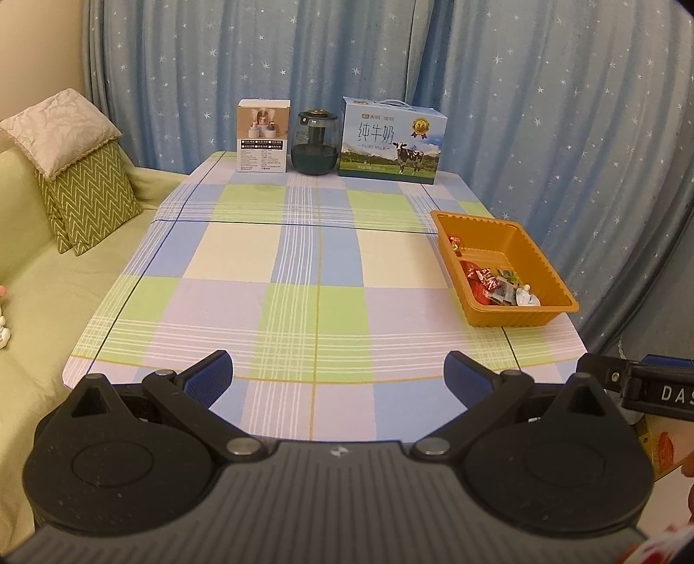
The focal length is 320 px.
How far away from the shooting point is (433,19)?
73.1 cm

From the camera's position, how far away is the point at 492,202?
106.1 cm

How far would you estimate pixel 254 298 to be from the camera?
466mm

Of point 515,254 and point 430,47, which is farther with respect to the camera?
point 430,47

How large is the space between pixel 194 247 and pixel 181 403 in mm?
521

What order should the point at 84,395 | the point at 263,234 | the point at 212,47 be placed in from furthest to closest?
1. the point at 212,47
2. the point at 263,234
3. the point at 84,395

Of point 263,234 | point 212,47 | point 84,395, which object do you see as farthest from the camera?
point 212,47

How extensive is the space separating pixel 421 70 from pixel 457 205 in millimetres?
489

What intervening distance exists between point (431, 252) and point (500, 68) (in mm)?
703

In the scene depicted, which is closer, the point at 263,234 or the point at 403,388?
the point at 403,388

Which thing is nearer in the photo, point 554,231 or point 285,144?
point 285,144

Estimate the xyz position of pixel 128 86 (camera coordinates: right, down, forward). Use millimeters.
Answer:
(-962, -859, 1061)

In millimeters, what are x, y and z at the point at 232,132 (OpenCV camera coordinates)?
(-418, -560, 1144)

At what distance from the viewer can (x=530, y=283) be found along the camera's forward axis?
53.8cm

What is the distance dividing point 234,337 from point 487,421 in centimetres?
38.4

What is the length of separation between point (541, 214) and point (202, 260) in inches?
45.37

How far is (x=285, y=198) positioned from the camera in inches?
27.90

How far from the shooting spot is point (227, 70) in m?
0.984

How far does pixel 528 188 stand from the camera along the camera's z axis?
0.970 m

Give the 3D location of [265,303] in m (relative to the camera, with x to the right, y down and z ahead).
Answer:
(-0.106, 0.042, 0.460)

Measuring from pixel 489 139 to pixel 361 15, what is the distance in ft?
1.951

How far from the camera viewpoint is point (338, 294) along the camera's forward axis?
49.2 cm

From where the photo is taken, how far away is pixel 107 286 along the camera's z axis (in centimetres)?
86.7
